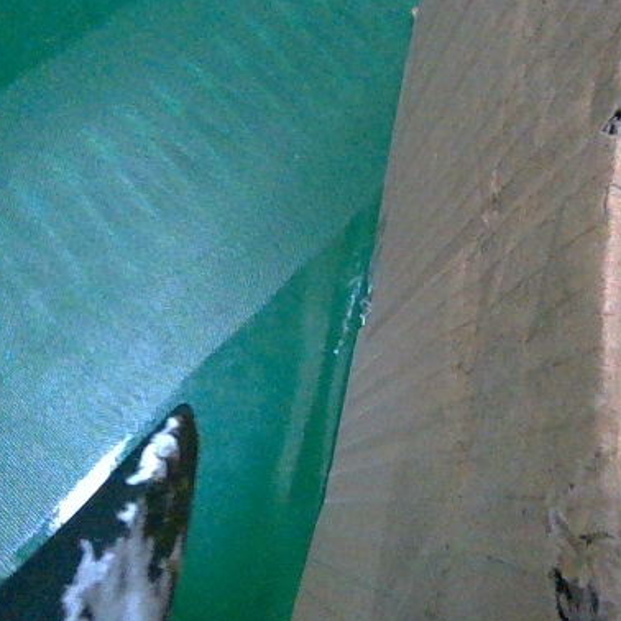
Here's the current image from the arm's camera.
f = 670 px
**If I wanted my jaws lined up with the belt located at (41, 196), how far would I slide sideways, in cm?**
Probably 12.9 cm left.

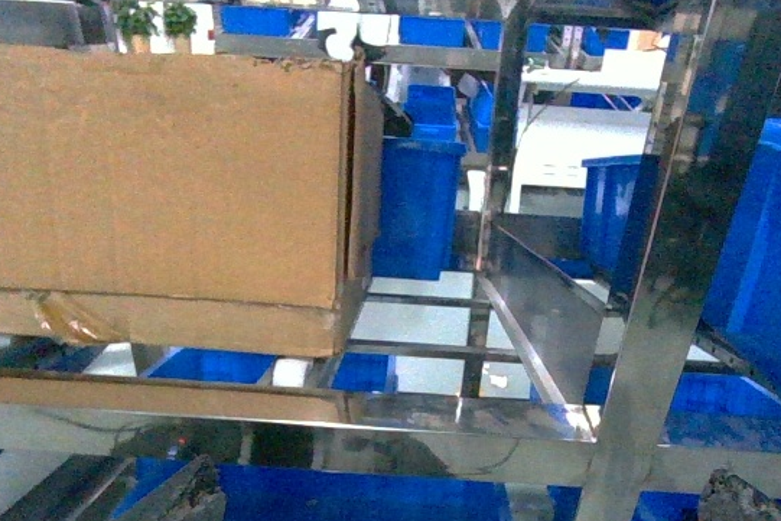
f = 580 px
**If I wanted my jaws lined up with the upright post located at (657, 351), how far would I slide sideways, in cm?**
Probably 12.6 cm right.

